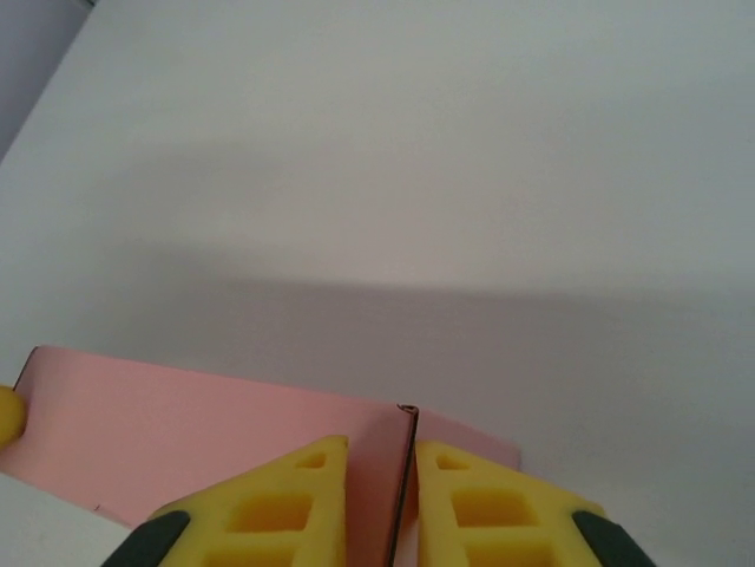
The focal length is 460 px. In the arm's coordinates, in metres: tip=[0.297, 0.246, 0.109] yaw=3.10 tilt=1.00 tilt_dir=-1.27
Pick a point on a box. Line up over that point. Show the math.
Box: pixel (178, 414)
Where the gripper would land: (384, 458)
Error right in the image: about -0.059 m
Error up in the image: about 0.014 m
Image right, in the arm's axes = (cos(yaw), sin(yaw)) = (cos(3.10), sin(3.10)) = (-0.999, 0.042)
Image up, in the arm's axes = (-sin(yaw), cos(yaw)) = (-0.042, -0.999)
Move = error right * image right + error up * image up = -0.059 * (-0.999, 0.042) + 0.014 * (-0.042, -0.999) = (0.058, -0.016) m
New position = tip + move = (0.297, 0.246) + (0.058, -0.016) = (0.355, 0.230) m
Distance to move = sqrt(0.058^2 + (-0.016)^2) = 0.060 m
Lined up before the move (within 0.02 m)? 0.060 >= 0.02, so no
